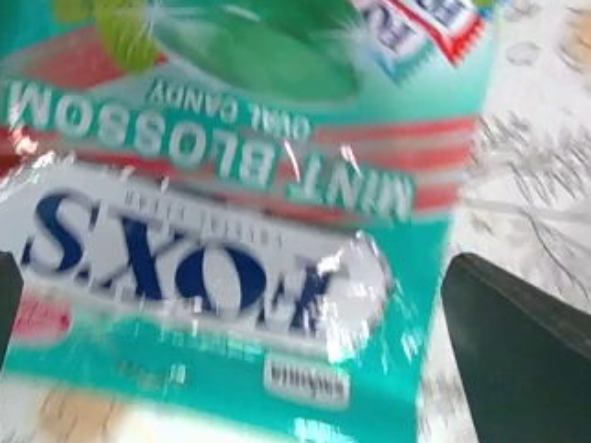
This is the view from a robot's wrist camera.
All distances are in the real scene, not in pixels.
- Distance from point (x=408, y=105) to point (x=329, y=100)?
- 19 mm.
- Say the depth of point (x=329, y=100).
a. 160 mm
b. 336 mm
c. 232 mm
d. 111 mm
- a
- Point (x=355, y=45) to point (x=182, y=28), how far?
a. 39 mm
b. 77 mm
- a
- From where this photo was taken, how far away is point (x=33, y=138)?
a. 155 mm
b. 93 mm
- a
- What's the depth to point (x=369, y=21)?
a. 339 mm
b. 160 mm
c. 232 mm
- b
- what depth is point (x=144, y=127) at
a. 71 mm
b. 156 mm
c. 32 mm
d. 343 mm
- b
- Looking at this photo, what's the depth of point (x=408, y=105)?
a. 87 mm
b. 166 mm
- b
